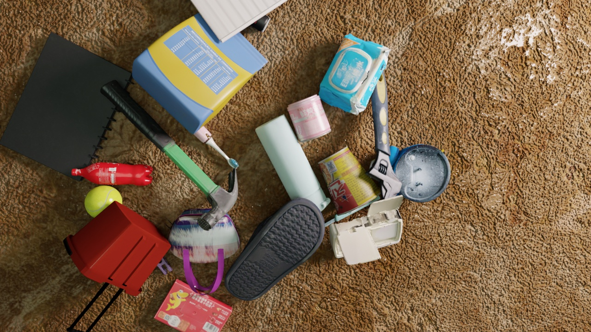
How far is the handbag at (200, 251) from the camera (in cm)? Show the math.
Opposite edges: (205, 208), (205, 292)
Actual size ≈ 16.6 cm
Size in the image = 292 - 208 = 84 px
Focal length ≈ 420 px
Depth = focal length × actual size / size in the image = 420 × 16.6 / 84 = 83.0 cm
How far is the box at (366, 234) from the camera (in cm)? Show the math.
Opposite edges: (330, 238), (402, 199)
Actual size ≈ 15.7 cm
Size in the image = √((402 - 330)² + (238 - 199)²) = 82 px
Depth = focal length × actual size / size in the image = 420 × 15.7 / 82 = 80.4 cm
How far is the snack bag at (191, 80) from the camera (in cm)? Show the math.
Opposite edges: (241, 34), (166, 110)
Actual size ≈ 19.7 cm
Size in the image = √((241 - 166)² + (110 - 34)²) = 107 px
Depth = focal length × actual size / size in the image = 420 × 19.7 / 107 = 77.3 cm
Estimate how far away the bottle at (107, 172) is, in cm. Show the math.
Opposite edges: (71, 173), (151, 176)
Actual size ≈ 15.3 cm
Size in the image = √((151 - 71)² + (176 - 173)²) = 80 px
Depth = focal length × actual size / size in the image = 420 × 15.3 / 80 = 80.3 cm
